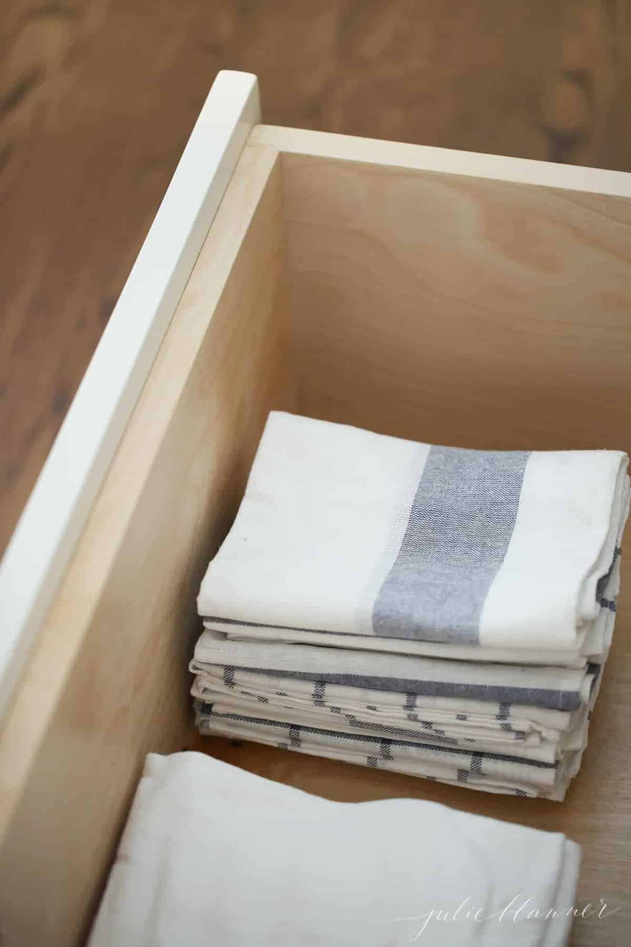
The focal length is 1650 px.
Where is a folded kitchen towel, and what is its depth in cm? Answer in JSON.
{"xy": [403, 673], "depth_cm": 96.2}
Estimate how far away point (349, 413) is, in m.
1.265
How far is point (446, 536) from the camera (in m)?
1.011
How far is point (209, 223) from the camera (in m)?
1.067
